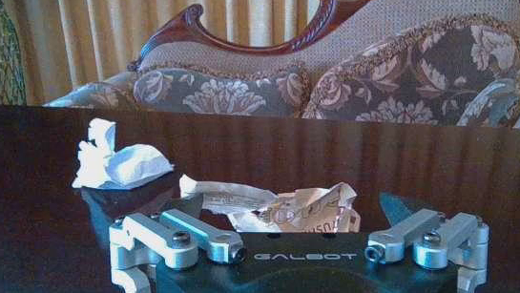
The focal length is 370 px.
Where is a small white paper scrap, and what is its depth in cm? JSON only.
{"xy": [105, 169], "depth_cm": 29.2}
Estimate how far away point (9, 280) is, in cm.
22.5
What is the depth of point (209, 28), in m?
2.182
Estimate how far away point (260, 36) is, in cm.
216.6
